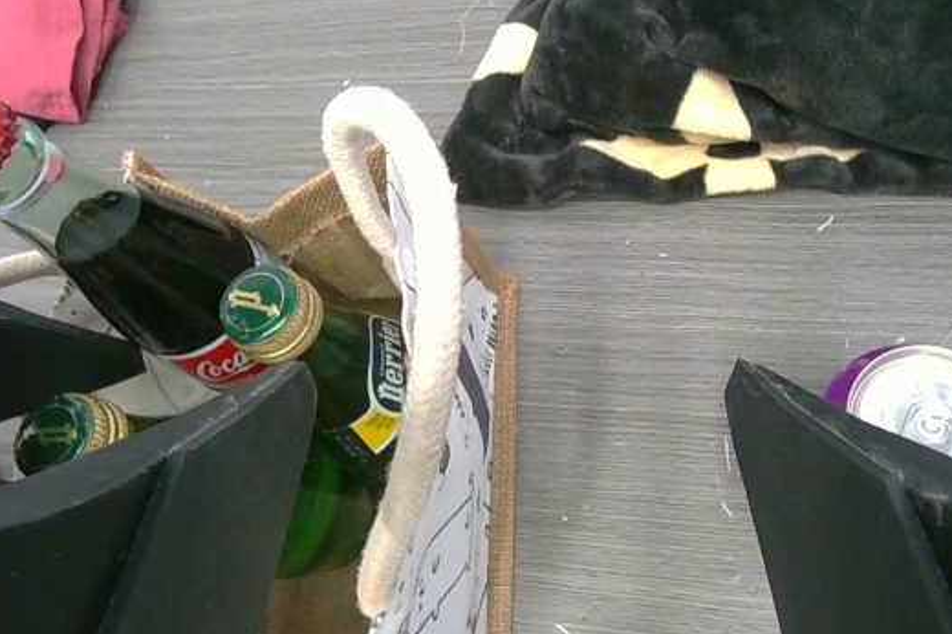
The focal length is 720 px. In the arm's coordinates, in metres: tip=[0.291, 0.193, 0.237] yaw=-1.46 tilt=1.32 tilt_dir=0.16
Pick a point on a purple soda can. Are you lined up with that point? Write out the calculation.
Purple soda can: pixel (927, 394)
Where the gripper would land if lowered straight down: (611, 523)
Error right in the image ≈ 0.116 m
Error up in the image ≈ 0.023 m
Image right, in the arm's axes = (cos(yaw), sin(yaw)) = (cos(-1.46), sin(-1.46)) = (0.111, -0.994)
Image up, in the arm's axes = (-sin(yaw), cos(yaw)) = (0.994, 0.111)
Move = error right × image right + error up × image up = 0.116 × (0.111, -0.994) + 0.023 × (0.994, 0.111) = (0.036, -0.113) m
Goal = tip + move = (0.291, 0.193) + (0.036, -0.113) = (0.327, 0.080) m
Length of the move = √(0.036² + (-0.113)²) = 0.119 m
Lined up (within 0.02 m)? 0.119 ≥ 0.02, so no
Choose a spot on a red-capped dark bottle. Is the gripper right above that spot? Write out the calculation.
Red-capped dark bottle: pixel (149, 259)
Where the gripper would land if lowered straight down: (611, 523)
Error right in the image ≈ -0.126 m
Error up in the image ≈ 0.058 m
Image right, in the arm's axes = (cos(yaw), sin(yaw)) = (cos(-1.46), sin(-1.46)) = (0.111, -0.994)
Image up, in the arm's axes = (-sin(yaw), cos(yaw)) = (0.994, 0.111)
Move = error right × image right + error up × image up = -0.126 × (0.111, -0.994) + 0.058 × (0.994, 0.111) = (0.044, 0.132) m
Goal = tip + move = (0.291, 0.193) + (0.044, 0.132) = (0.335, 0.325) m
Length of the move = √(0.044² + 0.132²) = 0.139 m
Lined up (within 0.02 m)? 0.139 ≥ 0.02, so no
